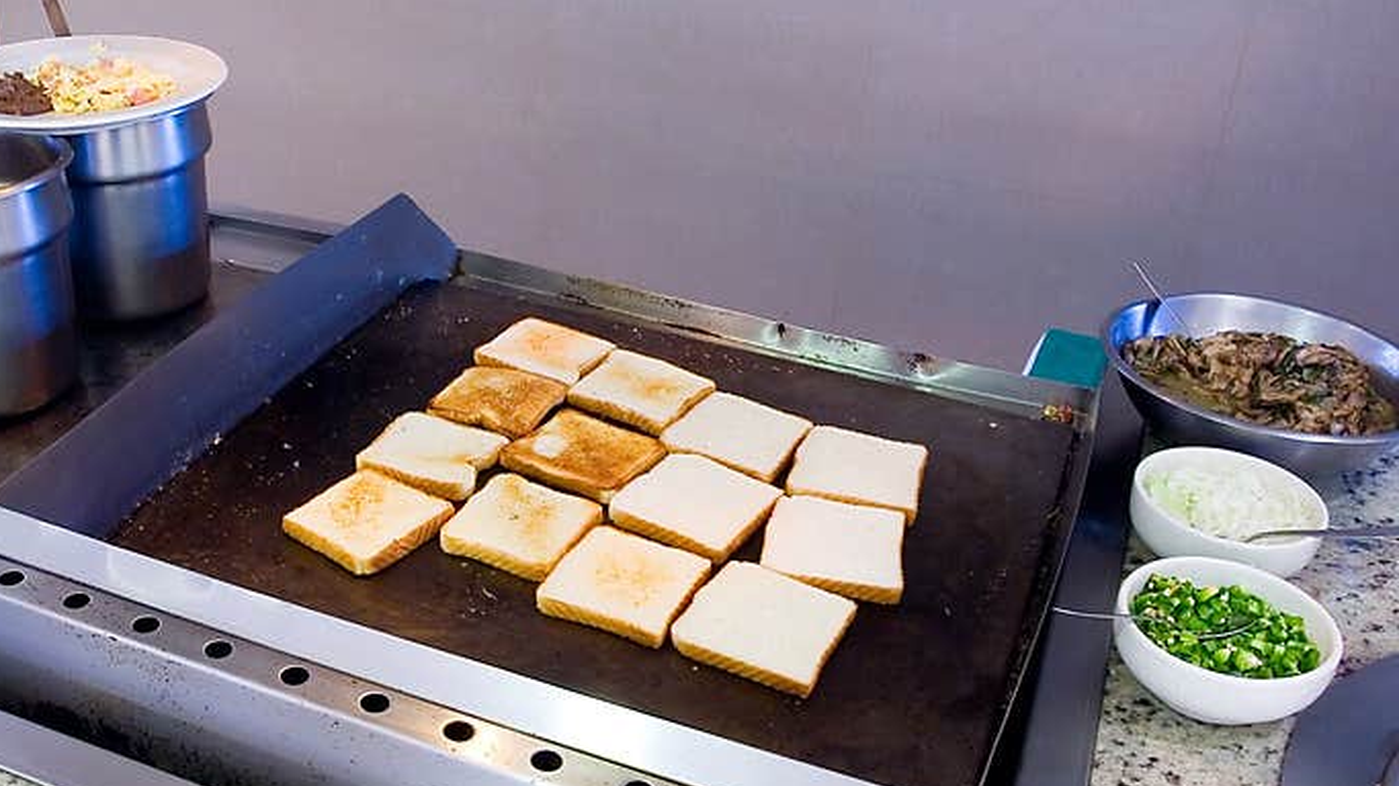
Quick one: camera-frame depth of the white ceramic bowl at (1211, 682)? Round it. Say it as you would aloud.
one hundred nineteen centimetres
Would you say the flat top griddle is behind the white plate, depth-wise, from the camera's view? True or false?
false
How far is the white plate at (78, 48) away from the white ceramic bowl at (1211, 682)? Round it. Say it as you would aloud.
one hundred four centimetres
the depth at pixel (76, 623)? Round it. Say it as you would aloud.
one hundred twenty-one centimetres
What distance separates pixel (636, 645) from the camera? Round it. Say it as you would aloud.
one hundred twenty-eight centimetres
